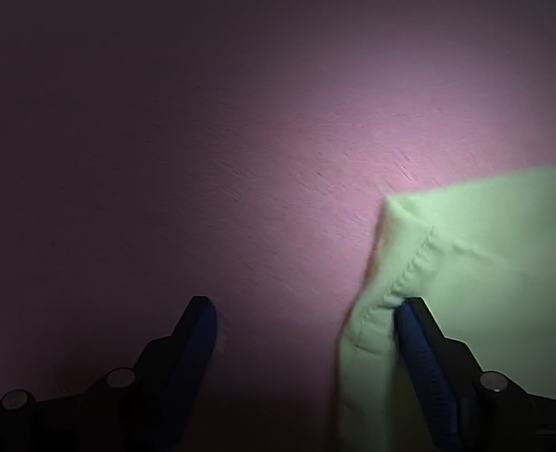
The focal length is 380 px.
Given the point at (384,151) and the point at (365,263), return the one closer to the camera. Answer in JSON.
{"answer": "point at (365,263)"}
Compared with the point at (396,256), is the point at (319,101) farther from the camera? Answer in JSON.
{"answer": true}
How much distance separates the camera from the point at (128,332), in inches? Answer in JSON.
{"answer_in": 4.8}
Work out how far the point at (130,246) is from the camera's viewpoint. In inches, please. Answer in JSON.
{"answer_in": 5.3}
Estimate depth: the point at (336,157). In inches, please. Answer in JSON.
{"answer_in": 5.9}
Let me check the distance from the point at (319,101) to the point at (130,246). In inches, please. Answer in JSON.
{"answer_in": 4.0}
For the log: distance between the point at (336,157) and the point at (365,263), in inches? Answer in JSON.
{"answer_in": 1.8}
